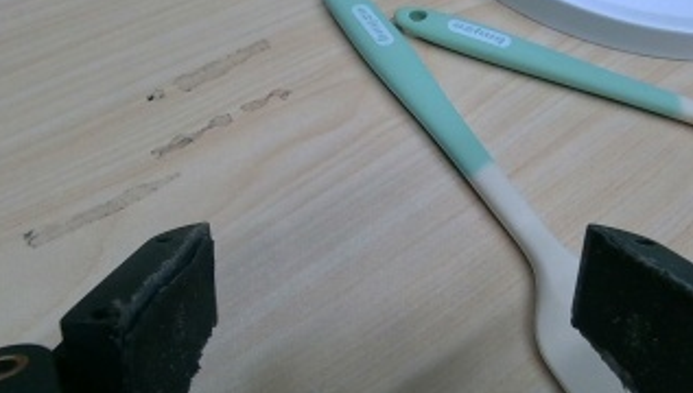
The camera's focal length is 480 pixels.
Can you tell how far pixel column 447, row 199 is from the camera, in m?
About 0.151 m from the camera.
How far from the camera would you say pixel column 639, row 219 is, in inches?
Approximately 5.9 in.
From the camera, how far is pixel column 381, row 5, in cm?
Estimated at 20.1 cm.
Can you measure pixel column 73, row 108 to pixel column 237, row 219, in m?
Just about 0.076 m.
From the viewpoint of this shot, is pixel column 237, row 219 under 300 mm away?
Yes
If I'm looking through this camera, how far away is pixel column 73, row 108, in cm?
Roughly 16.9 cm from the viewpoint.
